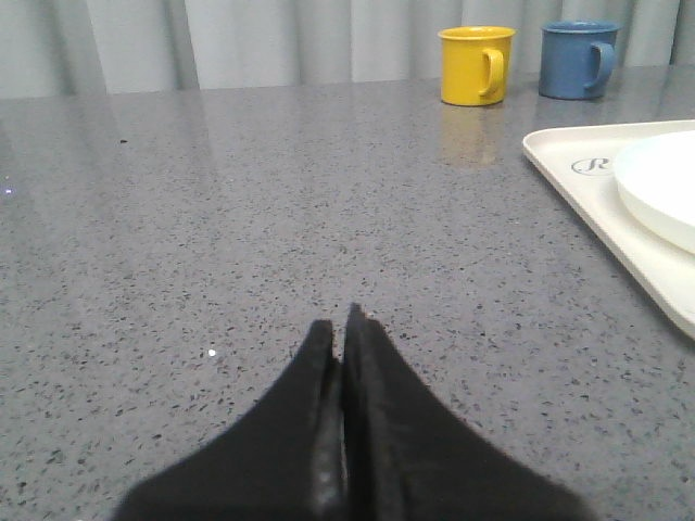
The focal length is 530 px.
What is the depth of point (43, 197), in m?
0.39
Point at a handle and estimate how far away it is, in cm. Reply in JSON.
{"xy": [606, 53], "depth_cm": 51.1}
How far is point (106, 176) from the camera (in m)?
0.42
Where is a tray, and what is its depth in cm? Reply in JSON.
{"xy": [572, 156], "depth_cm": 40.1}
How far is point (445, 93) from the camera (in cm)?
56.6
